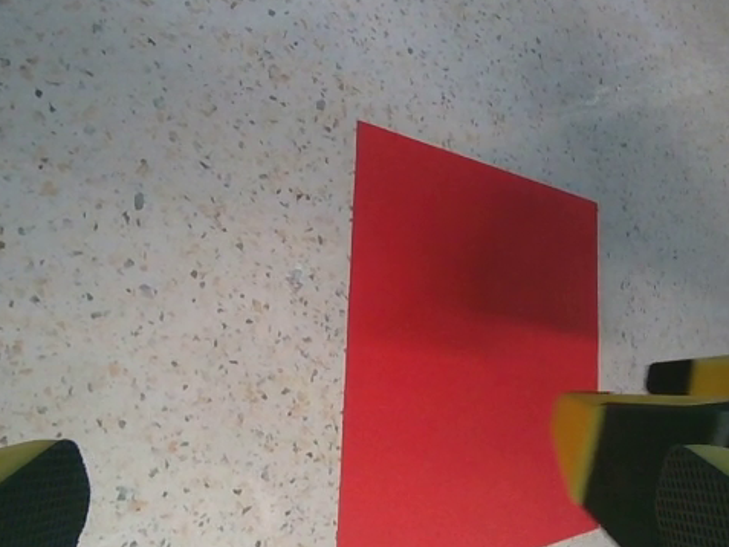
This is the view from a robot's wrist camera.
**How far away from the viewer does the point at 408,349 sit? (Unit: meters) No need to be exact.**
0.26m.

**How far away from the viewer does the point at 512,179 sit? (Unit: meters) No need to be exact.**
0.32m.

**How far away from the viewer does the point at 291,207 sit? (Unit: meters) No need to be exact.**
0.22m.

**How far away from the viewer does the point at 278,306 sit? (Unit: meters) No need to be exact.**
0.22m.

**How far away from the viewer does the point at 152,51 sit? (Unit: meters) No need to be exact.**
0.19m.

